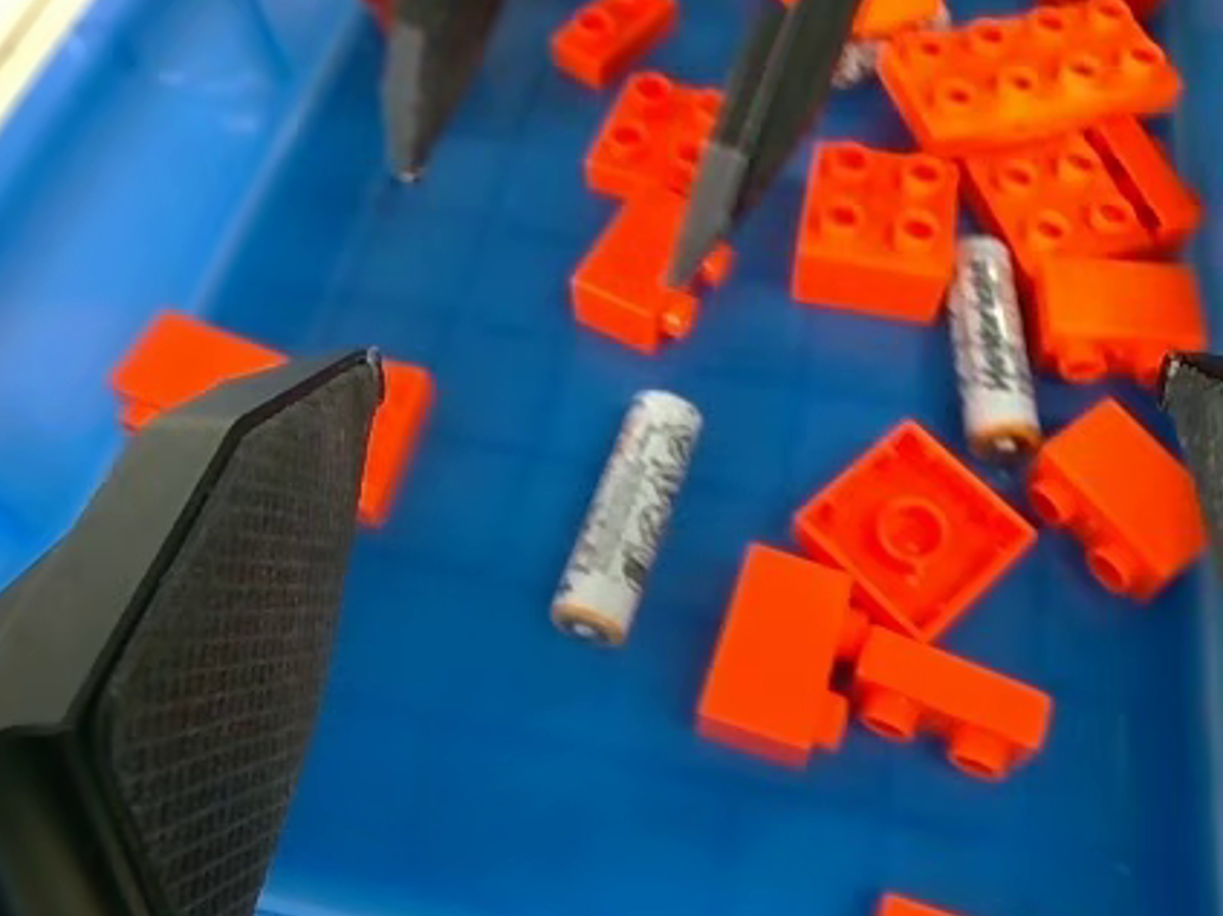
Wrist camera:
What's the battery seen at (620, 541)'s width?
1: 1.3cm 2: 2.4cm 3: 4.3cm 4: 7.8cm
1
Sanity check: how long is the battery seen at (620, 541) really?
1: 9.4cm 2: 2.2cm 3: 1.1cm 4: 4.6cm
4
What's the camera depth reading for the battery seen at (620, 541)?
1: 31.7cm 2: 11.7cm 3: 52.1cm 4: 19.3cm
4
